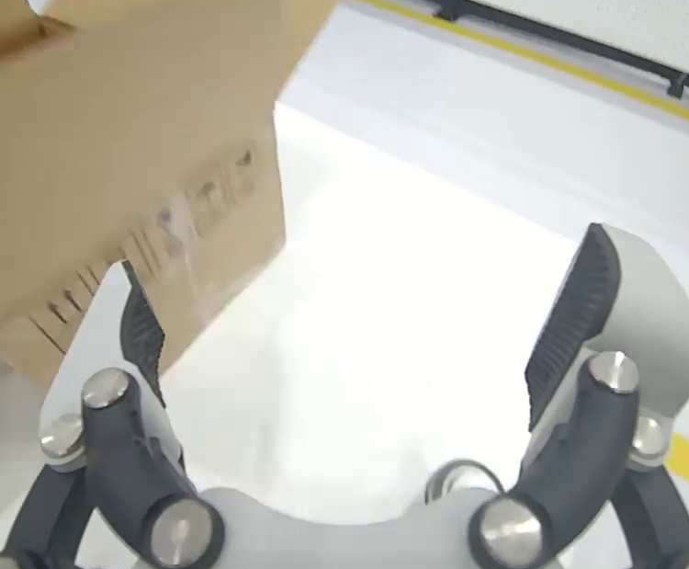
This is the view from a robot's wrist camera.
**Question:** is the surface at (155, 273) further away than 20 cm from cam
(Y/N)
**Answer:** Y

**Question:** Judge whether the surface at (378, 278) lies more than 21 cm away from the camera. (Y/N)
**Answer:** Y

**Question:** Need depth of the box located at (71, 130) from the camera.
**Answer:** 19.1 cm

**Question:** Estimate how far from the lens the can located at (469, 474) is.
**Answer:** 24.9 cm

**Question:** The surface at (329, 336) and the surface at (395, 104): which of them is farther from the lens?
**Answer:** the surface at (395, 104)

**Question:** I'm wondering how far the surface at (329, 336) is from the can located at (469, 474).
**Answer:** 18.1 cm

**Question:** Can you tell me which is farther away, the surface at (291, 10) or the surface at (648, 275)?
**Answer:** the surface at (291, 10)

